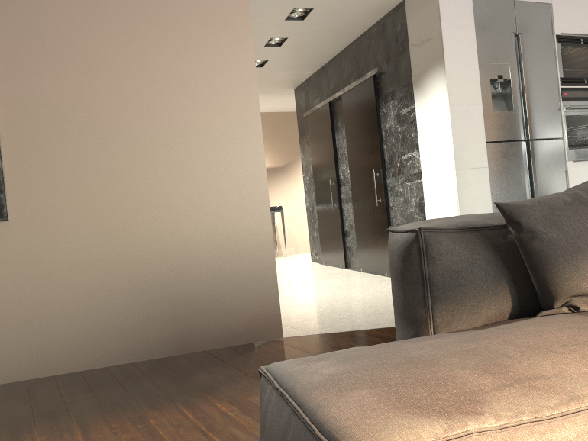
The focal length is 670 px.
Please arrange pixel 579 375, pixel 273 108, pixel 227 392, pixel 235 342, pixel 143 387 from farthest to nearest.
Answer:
pixel 273 108 → pixel 235 342 → pixel 143 387 → pixel 227 392 → pixel 579 375

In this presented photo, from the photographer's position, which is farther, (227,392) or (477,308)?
(227,392)

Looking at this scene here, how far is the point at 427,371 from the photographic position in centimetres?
131

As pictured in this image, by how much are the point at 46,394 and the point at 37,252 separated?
0.81 m

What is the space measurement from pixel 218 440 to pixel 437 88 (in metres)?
3.74

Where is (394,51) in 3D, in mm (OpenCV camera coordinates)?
(919, -1550, 6074)

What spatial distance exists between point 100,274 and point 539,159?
11.9 feet

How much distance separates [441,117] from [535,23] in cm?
125

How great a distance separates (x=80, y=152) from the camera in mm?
3871

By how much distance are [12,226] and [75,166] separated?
0.45 meters

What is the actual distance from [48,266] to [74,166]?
22.0 inches

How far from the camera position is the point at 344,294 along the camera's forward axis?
579 centimetres

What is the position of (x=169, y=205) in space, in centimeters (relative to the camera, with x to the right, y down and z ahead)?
(-70, -9, 398)

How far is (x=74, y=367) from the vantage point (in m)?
3.86

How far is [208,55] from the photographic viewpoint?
4.03m

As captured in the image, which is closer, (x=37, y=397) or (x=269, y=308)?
(x=37, y=397)

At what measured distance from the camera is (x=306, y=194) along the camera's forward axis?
379 inches

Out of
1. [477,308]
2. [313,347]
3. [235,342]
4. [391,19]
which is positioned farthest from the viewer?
[391,19]

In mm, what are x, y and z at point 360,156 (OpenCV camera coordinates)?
(708, -691, 7155)

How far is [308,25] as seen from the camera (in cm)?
640

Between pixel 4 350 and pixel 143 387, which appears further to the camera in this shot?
pixel 4 350

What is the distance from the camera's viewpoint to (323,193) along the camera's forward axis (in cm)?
865

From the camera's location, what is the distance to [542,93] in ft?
18.2
